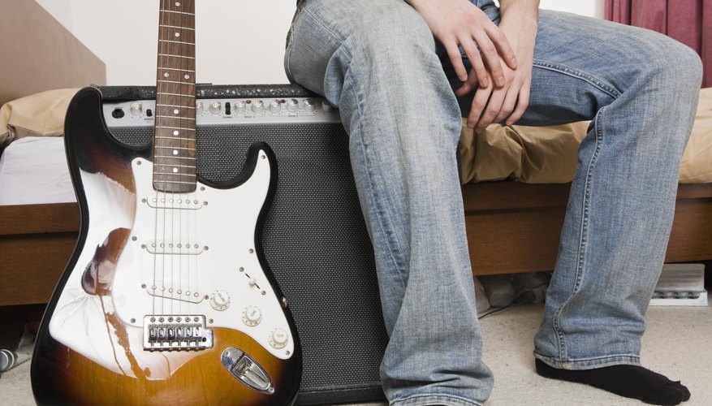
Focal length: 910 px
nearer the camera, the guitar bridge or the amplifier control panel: the guitar bridge
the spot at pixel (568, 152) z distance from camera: 167 centimeters
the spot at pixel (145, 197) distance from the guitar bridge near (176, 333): 18 centimeters
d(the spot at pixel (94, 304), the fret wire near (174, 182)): 19 centimeters
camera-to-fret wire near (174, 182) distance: 117 centimeters
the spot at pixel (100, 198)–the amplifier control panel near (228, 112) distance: 24 centimeters
